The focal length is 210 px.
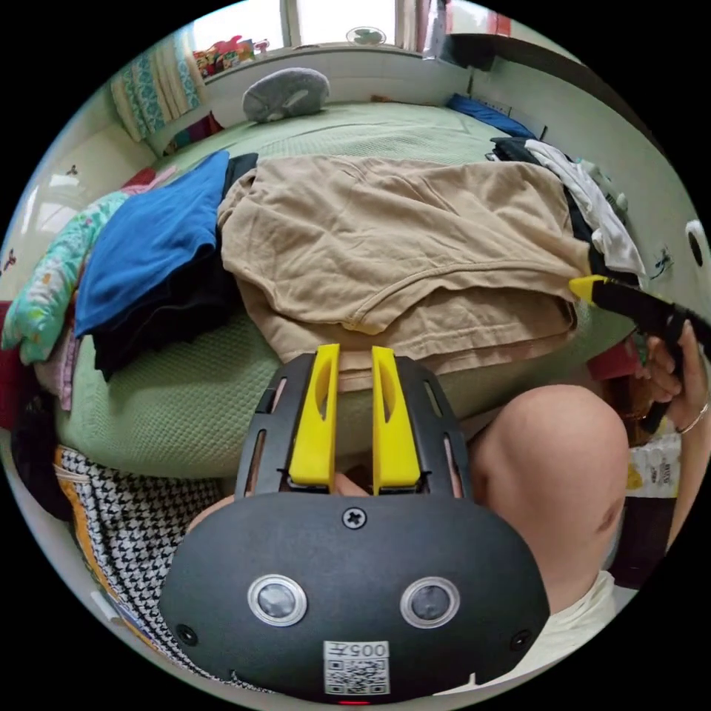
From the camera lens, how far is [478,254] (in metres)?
0.196

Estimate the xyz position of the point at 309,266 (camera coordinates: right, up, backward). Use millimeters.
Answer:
(-51, 96, -197)

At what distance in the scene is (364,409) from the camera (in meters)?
0.180

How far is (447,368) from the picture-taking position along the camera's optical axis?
0.177 metres

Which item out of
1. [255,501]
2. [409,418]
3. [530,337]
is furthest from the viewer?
[530,337]

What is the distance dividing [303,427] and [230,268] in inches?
6.45

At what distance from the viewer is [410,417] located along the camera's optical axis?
8.3cm

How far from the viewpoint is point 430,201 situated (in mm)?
226

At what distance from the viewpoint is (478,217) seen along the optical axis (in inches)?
8.47

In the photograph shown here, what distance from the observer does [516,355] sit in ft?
0.590

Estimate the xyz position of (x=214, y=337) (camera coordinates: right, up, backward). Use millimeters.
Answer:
(-156, 25, -192)

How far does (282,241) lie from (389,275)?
127 millimetres

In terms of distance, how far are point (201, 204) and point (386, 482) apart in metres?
0.294

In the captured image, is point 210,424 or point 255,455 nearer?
point 255,455

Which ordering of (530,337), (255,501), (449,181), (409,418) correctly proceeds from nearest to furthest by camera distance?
1. (255,501)
2. (409,418)
3. (530,337)
4. (449,181)

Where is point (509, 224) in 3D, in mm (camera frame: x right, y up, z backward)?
(218, 196, -212)

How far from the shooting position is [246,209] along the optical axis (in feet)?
0.602

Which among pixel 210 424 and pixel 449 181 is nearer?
pixel 210 424

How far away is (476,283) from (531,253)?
125 mm

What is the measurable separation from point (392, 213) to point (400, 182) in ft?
0.279

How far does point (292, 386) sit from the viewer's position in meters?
0.092

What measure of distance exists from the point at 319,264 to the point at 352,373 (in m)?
0.117

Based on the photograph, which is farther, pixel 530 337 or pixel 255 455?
pixel 530 337
